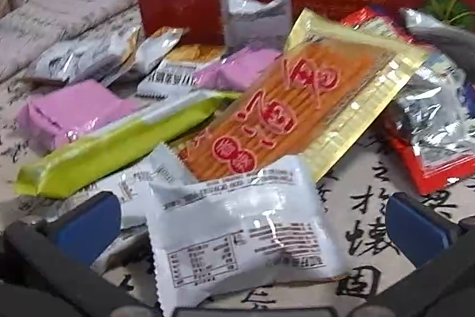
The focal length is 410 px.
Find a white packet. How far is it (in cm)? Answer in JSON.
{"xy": [240, 232], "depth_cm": 16.2}
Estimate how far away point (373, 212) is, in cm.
19.8
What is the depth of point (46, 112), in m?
0.27
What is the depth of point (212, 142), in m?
0.22
